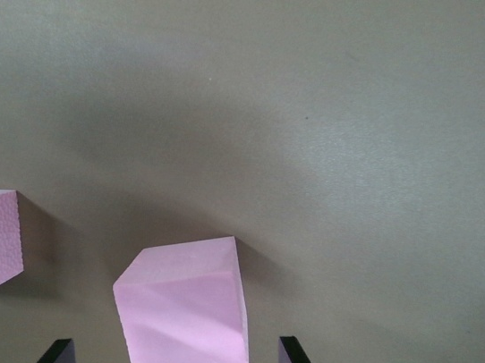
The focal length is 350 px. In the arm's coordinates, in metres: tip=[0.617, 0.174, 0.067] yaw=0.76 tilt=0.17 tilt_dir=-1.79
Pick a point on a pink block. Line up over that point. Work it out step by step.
Pink block: pixel (184, 311)
Going straight down, the gripper lands at: (180, 335)
Gap right in the image ≈ 0.002 m
Gap up in the image ≈ 0.012 m
Image right, in the arm's axes = (cos(yaw), sin(yaw)) = (cos(0.76), sin(0.76)) = (0.725, 0.689)
Image up, in the arm's axes = (-sin(yaw), cos(yaw)) = (-0.689, 0.725)
Move = gap right × image right + gap up × image up = 0.002 × (0.725, 0.689) + 0.012 × (-0.689, 0.725) = (-0.007, 0.010) m
New position = tip + move = (0.617, 0.174) + (-0.007, 0.010) = (0.610, 0.184) m
Length of the move = √((-0.007)² + 0.010²) = 0.012 m
Lined up before the move (within 0.02 m)? 0.012 < 0.02, so yes
